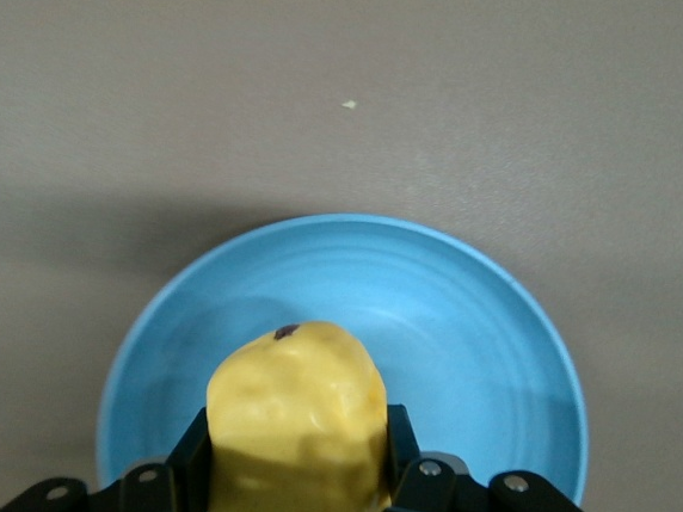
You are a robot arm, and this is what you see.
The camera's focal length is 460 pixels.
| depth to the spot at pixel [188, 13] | 19.3 centimeters |
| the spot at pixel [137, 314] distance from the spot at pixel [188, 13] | 13.1 centimeters |
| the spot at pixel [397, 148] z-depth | 19.9 centimeters |
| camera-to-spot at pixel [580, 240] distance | 20.4 centimeters |
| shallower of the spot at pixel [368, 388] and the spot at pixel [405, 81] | the spot at pixel [368, 388] |
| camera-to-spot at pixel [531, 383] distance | 19.6 centimeters |
